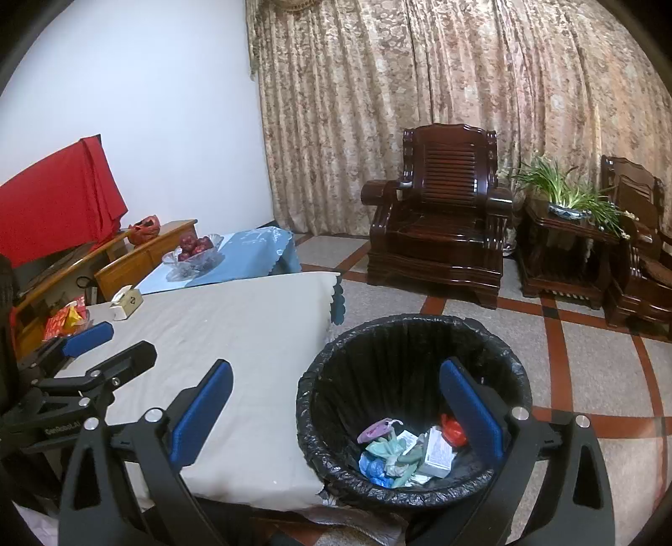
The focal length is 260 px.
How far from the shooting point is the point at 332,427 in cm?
36.9

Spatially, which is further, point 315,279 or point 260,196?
point 260,196

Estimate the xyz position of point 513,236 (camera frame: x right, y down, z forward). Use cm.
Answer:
(132.7, -37.3, 158.4)

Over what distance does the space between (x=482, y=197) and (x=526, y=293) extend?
0.695m

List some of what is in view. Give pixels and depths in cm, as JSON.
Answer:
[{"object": "small white box", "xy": [437, 454], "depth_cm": 37.1}]

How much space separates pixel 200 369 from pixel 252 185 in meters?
2.407

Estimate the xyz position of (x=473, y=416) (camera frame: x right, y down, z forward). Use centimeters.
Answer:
(5.2, 4.9, 7.9)

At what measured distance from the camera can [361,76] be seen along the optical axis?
1.645 m

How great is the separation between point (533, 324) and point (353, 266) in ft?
4.204

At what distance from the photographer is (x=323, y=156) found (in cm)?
220.4

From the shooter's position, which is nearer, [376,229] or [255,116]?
[376,229]

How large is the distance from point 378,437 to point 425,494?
0.896 feet

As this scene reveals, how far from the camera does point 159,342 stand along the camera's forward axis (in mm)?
526

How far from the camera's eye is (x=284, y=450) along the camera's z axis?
288 millimetres

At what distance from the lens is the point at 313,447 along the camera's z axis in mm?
266

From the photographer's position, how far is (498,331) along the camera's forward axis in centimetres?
105.9

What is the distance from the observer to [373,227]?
145.6 centimetres

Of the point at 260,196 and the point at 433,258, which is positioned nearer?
the point at 433,258
